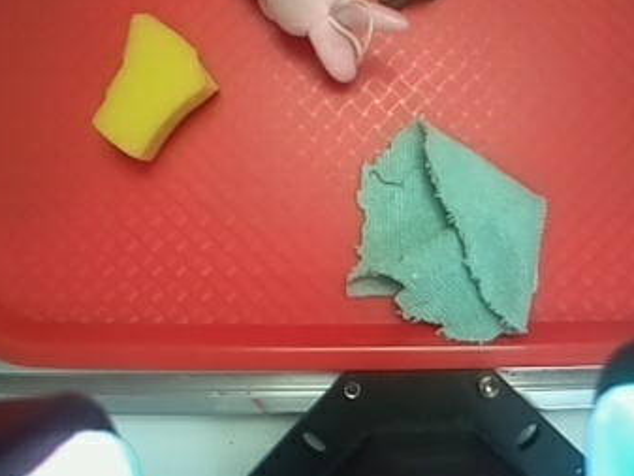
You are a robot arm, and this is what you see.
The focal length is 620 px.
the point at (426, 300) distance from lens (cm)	27.0
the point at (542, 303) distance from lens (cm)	27.6
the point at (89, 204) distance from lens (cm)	28.9
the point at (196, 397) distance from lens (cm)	28.6
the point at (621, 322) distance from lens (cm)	27.3
